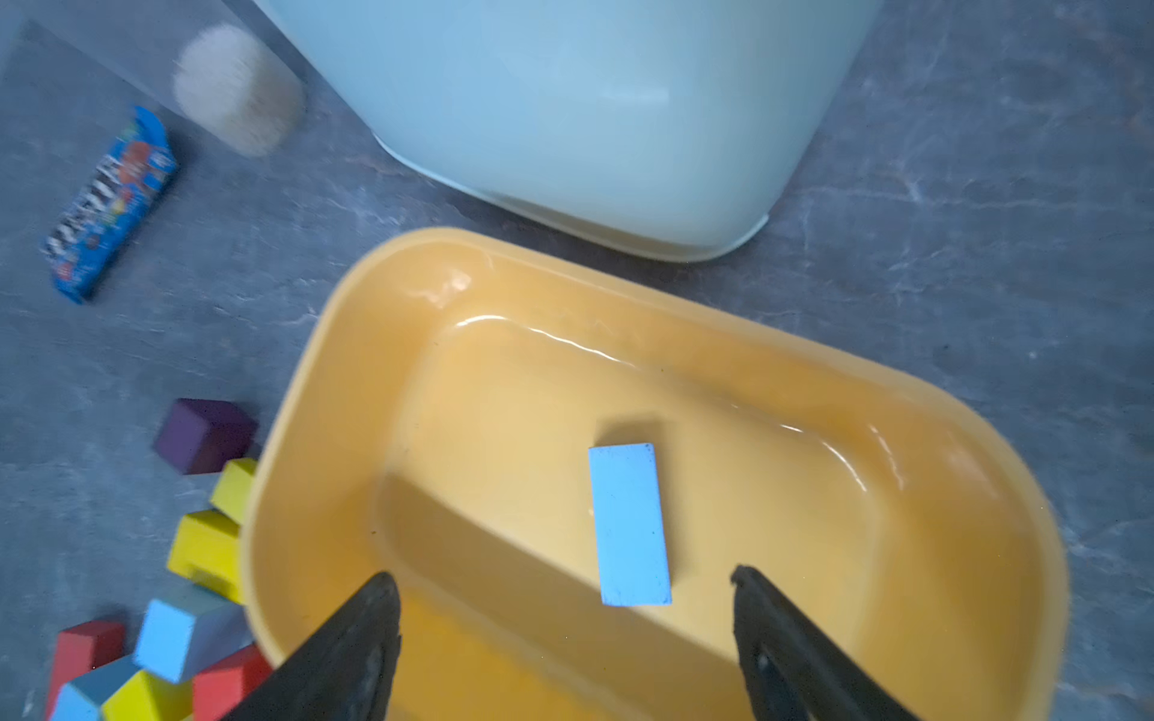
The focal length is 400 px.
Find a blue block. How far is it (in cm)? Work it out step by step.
Position in the image: (622, 467)
Edge pixels: (595, 529), (662, 522)
Size in pixels = sqrt((662 - 595)**2 + (529 - 522)**2) = 67 px
True size ~ 2.8 cm
Distance from the camera = focal length * true size / size in pixels = 400 * 2.8 / 67 = 16.7 cm
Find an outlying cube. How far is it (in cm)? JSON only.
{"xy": [206, 434], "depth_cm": 21.4}
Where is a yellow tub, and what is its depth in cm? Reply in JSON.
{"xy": [487, 358], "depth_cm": 20.9}
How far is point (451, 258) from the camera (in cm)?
16.5
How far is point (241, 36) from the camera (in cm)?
23.2
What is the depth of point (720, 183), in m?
0.130
